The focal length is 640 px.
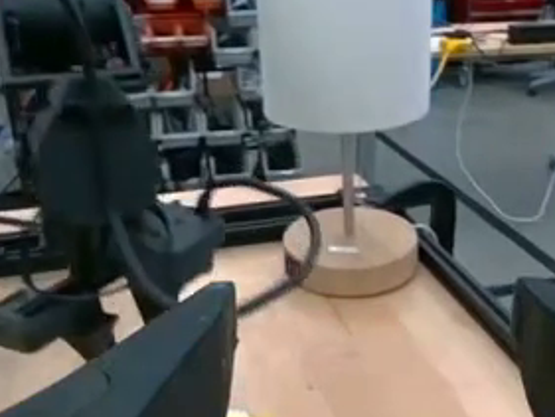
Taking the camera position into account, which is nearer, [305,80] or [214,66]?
[305,80]

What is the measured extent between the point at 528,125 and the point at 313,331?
3587 millimetres

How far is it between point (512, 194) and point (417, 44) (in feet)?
8.318

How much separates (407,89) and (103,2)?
267 mm

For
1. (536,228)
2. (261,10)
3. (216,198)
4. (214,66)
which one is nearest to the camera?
(261,10)

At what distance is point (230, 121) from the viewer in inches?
90.20

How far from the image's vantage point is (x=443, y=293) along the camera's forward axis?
2.003 feet

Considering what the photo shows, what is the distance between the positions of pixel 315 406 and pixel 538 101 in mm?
4236

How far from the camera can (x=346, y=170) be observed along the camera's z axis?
0.623 metres

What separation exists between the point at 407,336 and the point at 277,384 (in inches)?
4.86

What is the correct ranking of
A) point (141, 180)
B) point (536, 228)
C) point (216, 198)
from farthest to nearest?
point (536, 228), point (216, 198), point (141, 180)

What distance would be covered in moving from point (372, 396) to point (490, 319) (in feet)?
0.443

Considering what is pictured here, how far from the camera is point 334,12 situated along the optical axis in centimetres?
50.0

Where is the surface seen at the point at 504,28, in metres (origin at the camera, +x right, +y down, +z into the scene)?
(0.909, -0.718, 2.491)

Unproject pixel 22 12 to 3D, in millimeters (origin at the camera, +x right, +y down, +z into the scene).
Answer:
(-143, -110, 362)

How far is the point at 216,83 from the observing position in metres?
2.216

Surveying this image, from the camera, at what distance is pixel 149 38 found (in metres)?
2.118

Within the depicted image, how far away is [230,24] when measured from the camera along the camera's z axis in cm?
213.2

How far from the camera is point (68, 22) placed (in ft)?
1.215

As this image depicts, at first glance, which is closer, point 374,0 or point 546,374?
point 546,374

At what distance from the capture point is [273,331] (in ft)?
1.860

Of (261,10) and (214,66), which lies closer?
(261,10)

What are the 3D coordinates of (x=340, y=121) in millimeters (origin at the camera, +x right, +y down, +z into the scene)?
(54, -73, 533)
